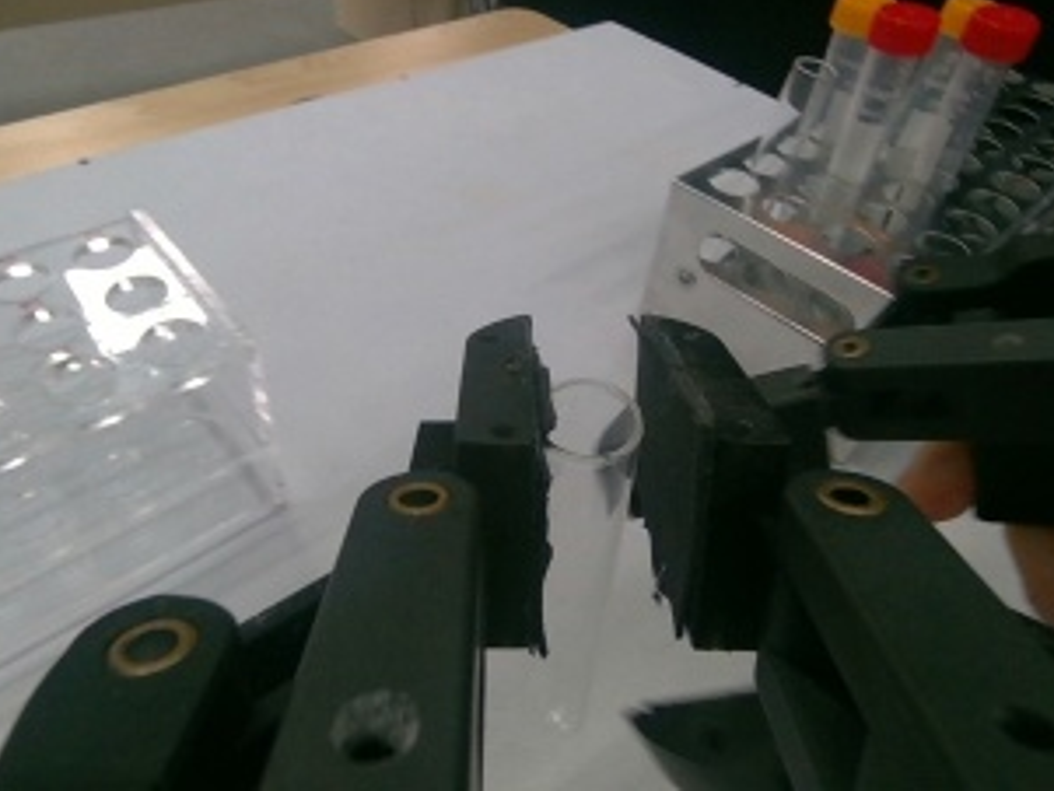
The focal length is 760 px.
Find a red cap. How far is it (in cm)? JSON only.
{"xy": [999, 36], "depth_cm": 24.8}
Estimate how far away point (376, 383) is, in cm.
29.5
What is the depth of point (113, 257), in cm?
22.5
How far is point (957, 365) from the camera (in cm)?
12.5
